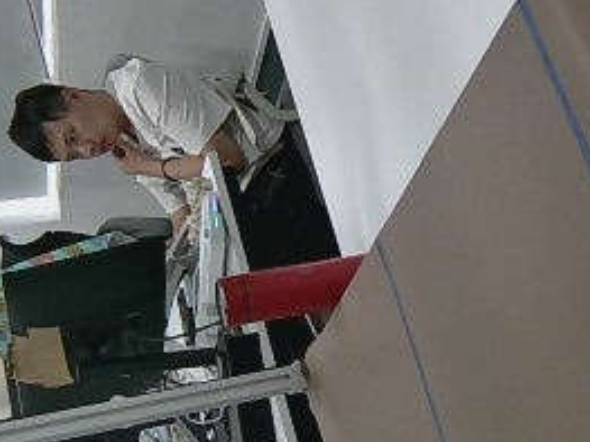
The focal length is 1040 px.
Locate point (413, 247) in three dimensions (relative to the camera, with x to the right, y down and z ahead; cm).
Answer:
(11.7, 2.6, 101.6)

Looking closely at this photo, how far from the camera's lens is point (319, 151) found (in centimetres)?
156.7

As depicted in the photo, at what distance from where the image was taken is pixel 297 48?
1.590 metres

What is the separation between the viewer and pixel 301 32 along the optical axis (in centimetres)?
156.9

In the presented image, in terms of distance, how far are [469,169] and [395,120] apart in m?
0.408

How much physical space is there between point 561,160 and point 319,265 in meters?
0.631

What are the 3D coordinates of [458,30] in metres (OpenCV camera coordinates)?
(0.172, -0.201, 1.088)

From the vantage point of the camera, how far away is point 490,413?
35.62 inches

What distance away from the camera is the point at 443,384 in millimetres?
998

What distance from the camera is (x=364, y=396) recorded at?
1.219 meters

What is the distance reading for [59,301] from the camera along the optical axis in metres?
2.123

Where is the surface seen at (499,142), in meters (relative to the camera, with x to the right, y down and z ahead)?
(0.163, -0.063, 0.821)

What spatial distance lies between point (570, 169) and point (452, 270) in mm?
234

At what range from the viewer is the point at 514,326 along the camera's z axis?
2.757ft

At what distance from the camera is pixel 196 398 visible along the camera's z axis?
4.481ft
